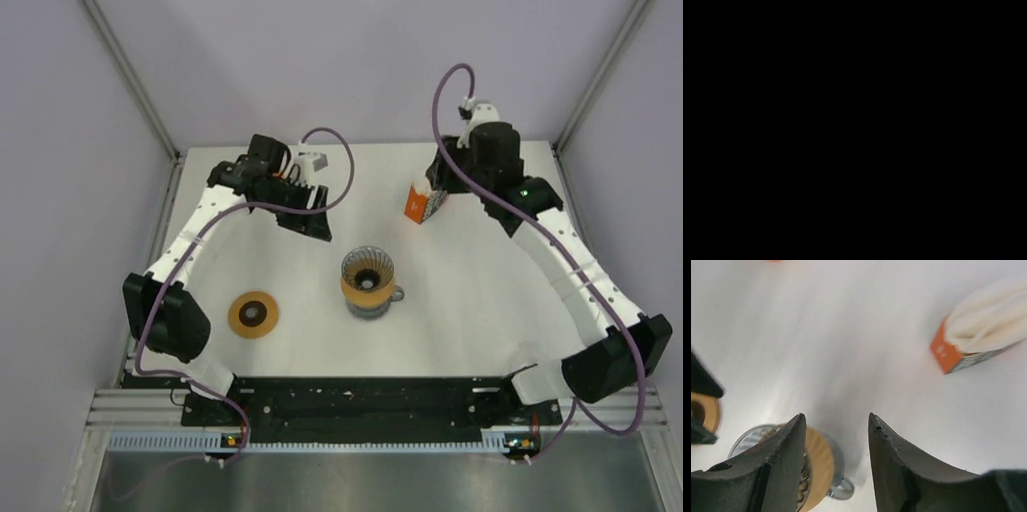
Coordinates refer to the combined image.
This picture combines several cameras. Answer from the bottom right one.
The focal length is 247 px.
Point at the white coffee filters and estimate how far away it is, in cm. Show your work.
Location: (997, 311)
Edge pixels: (988, 286), (1011, 343)
Span in the image = sqrt((1011 - 988)**2 + (343 - 286)**2) = 61 px
Physical span ~ 6.9 cm
Depth = focal length * physical span / span in the image = 247 * 6.9 / 61 = 27.9 cm
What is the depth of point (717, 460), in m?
0.473
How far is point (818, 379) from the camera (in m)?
0.453
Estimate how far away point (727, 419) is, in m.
0.484
